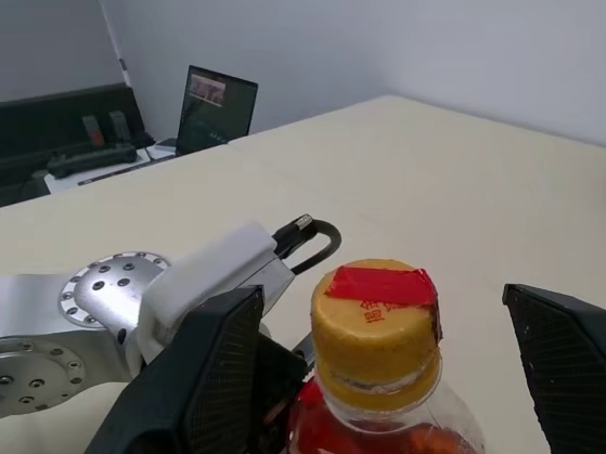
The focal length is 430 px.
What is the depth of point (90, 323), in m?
0.20
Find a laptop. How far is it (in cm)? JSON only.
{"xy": [218, 100], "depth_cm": 89.8}
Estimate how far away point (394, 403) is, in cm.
9.4
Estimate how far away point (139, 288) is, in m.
0.21
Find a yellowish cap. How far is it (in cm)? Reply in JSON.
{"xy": [376, 349], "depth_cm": 8.4}
